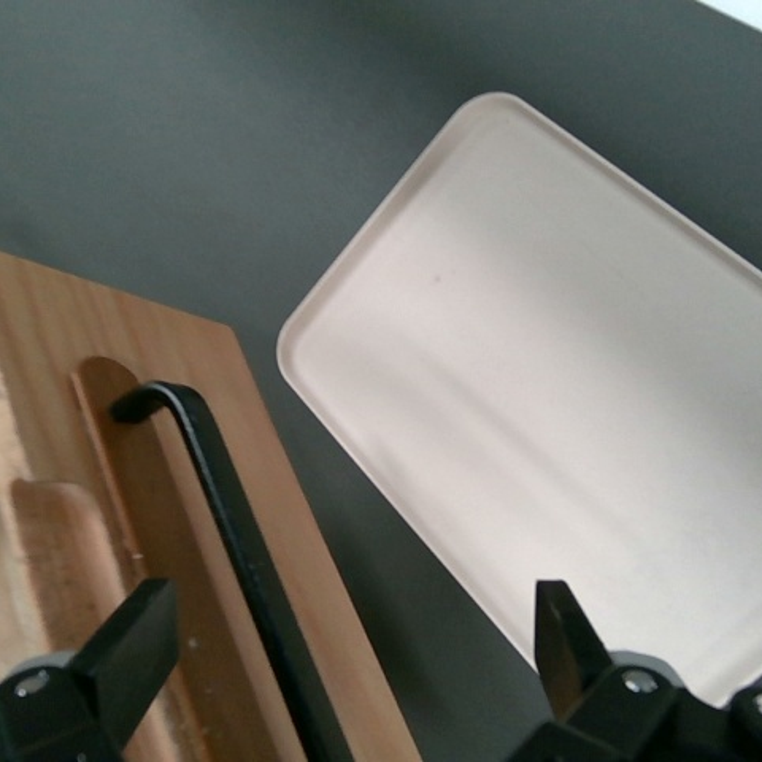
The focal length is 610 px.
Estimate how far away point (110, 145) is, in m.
0.585
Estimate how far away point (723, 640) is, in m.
0.349
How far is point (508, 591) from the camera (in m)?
0.402
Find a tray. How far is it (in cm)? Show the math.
Pixel: (586, 400)
Endpoints: (470, 591), (739, 257)
Size in the image = √((739 - 470)² + (591 - 257)²) = 429 px
Actual size ≈ 26.8 cm
Distance from the camera = focal length · actual size / size in the image = 610 · 26.8 / 429 = 38.1 cm
